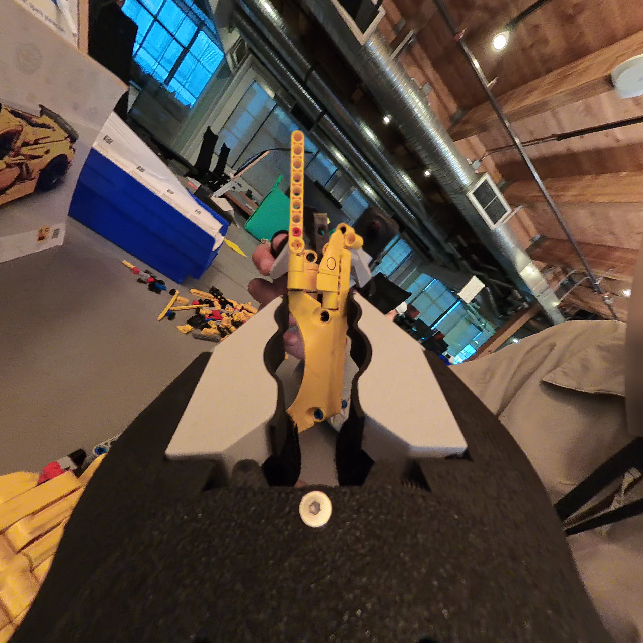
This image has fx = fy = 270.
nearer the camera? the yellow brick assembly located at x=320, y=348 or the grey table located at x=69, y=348 The yellow brick assembly.
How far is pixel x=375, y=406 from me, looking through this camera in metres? 0.074m.
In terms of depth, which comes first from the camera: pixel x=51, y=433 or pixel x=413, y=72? Pixel x=51, y=433.
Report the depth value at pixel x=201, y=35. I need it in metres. 4.912m.
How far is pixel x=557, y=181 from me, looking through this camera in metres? 3.398m.
